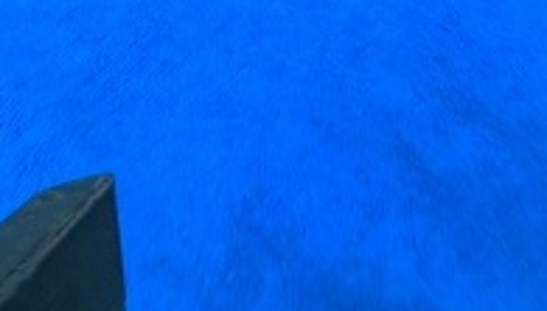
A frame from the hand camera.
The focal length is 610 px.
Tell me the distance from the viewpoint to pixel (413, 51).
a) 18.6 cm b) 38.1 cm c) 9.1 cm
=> a) 18.6 cm
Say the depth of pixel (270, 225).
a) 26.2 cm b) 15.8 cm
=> b) 15.8 cm
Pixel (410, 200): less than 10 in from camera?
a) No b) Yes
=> b) Yes
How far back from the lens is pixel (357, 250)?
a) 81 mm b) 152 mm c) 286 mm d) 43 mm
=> b) 152 mm
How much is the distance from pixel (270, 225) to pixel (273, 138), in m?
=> 0.027 m.
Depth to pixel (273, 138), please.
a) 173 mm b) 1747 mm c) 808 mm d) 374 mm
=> a) 173 mm
